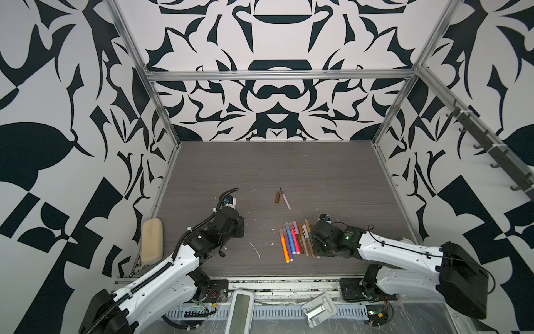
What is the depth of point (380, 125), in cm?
119.1
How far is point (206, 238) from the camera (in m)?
0.589
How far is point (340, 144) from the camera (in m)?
1.272
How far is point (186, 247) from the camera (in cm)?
55.2
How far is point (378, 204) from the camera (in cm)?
100.3
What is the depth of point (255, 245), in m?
0.860
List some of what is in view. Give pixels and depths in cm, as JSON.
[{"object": "orange highlighter pen", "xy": [284, 248], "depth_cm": 84.1}, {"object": "purple highlighter pen", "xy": [289, 248], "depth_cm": 84.0}, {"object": "pink cap brown pen", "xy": [296, 230], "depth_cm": 88.9}]
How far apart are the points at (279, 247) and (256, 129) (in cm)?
65.6
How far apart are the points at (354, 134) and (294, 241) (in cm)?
73.9
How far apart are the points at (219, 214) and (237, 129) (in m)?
0.690
